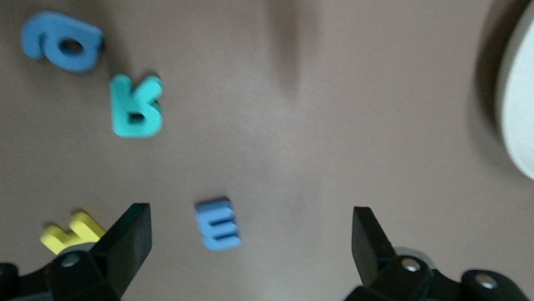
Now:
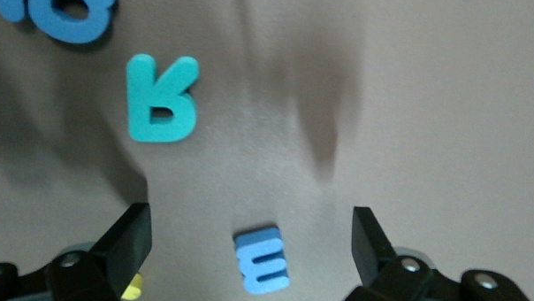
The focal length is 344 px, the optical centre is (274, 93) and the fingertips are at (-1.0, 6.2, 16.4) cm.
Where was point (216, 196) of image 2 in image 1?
[181, 175]
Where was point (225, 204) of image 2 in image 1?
[187, 181]
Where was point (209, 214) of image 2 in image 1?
[175, 189]
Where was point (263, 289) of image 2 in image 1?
[218, 246]
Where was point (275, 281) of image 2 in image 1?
[228, 240]
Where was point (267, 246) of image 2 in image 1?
[221, 214]
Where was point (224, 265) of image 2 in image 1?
[187, 227]
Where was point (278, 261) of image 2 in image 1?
[230, 226]
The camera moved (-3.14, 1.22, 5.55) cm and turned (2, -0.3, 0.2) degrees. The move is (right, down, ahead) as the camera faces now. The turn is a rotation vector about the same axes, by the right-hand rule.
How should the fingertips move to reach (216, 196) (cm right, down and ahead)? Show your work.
In image 1: (181, 175)
Lens distortion: small
Corrected for the turn = (181, 175) rotated by (-2, 0.3, -0.2) degrees = (182, 188)
Parallax in x = 182 - 216 = -34 px
Pixels from centre = 182 - 274 = -92 px
Depth = (focal length × move right - pixels from centre × move ahead) / parallax = (344 × (-3.14) - (-92) × 5.55) / (-34) = (-1080.16 - (-510.6)) / (-34) = -569.56 / (-34) = 16.8 cm
Right of the camera = (x - centre x) × depth / focal length = (216 - 274) × 16.8 / 344 = -2.8 cm
Down from the camera = (y - centre y) × depth / focal length = (196 - 93) × 16.8 / 344 = 5.0 cm
Offset = (right, down, depth) - fingertips = (-2.8, 5.0, 16.8) - (-1.0, 6.2, 16.4) = (-1.8, -1.2, 0.4) cm
Between the fingers? maybe
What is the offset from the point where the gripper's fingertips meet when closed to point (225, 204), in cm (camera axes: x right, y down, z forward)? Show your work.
In image 1: (187, 181)
Lens distortion: small
Corrected for the turn = (187, 181) rotated by (-2, 0.3, -0.2) degrees = (188, 194)
Parallax in x = 188 - 225 = -37 px
Pixels from centre = 188 - 274 = -86 px
Depth = (focal length × move right - pixels from centre × move ahead) / parallax = (344 × (-3.14) - (-86) × 5.55) / (-37) = (-1080.16 - (-477.3)) / (-37) = -602.86 / (-37) = 16.3 cm
Right of the camera = (x - centre x) × depth / focal length = (225 - 274) × 16.3 / 344 = -2.3 cm
Down from the camera = (y - centre y) × depth / focal length = (204 - 93) × 16.3 / 344 = 5.3 cm
Offset = (right, down, depth) - fingertips = (-2.3, 5.3, 16.3) - (-1.0, 6.2, 16.4) = (-1.3, -0.9, -0.1) cm
Between the fingers? yes
